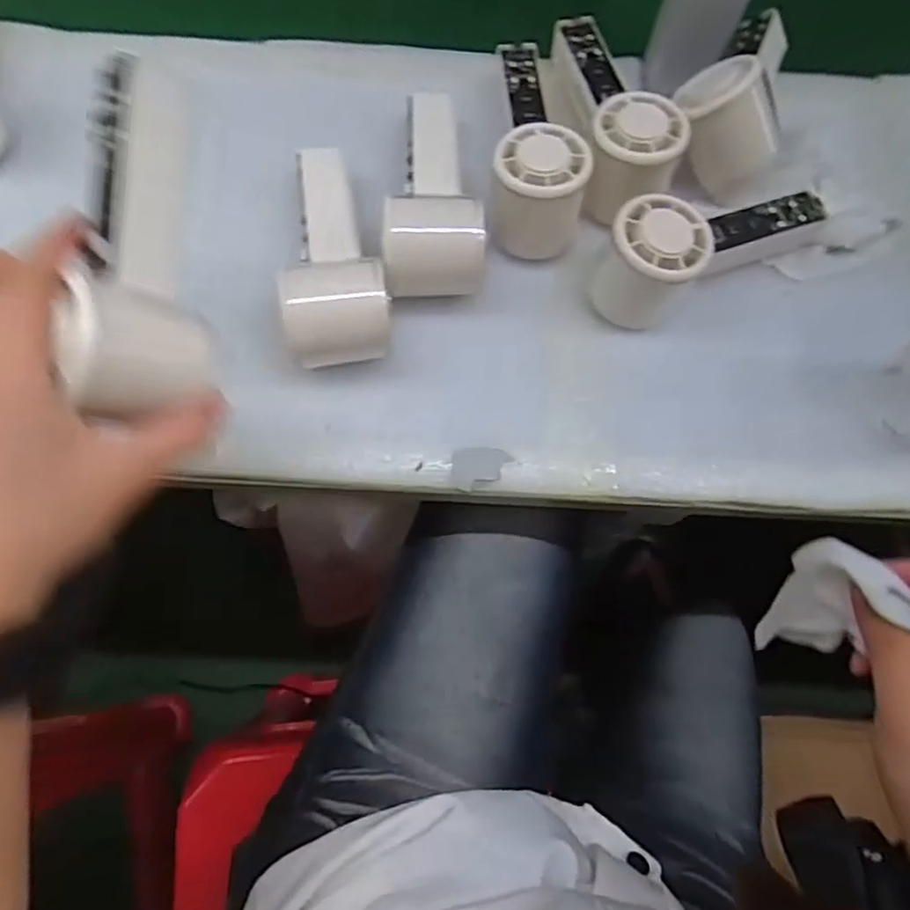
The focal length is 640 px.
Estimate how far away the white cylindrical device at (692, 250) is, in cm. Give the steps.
Edge pixels: (593, 311), (813, 193)
Real span: about 15.6 cm
Span in the image = sqrt((813 - 593)^2 + (311 - 193)^2) = 250 px
Distance from the camera = focal length * real span / span in the image = 640 * 15.6 / 250 = 39.9 cm
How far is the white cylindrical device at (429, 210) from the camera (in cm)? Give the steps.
Edge pixels: (434, 93), (433, 298)
Real span: about 12.7 cm
Span in the image = sqrt((434 - 433)^2 + (298 - 93)^2) = 205 px
Distance from the camera = focal length * real span / span in the image = 640 * 12.7 / 205 = 39.6 cm
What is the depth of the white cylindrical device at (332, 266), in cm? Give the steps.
Edge pixels: (312, 148), (342, 364)
Real span: about 13.0 cm
Span in the image = sqrt((342 - 312)^2 + (364 - 148)^2) = 218 px
Distance from the camera = focal length * real span / span in the image = 640 * 13.0 / 218 = 38.2 cm
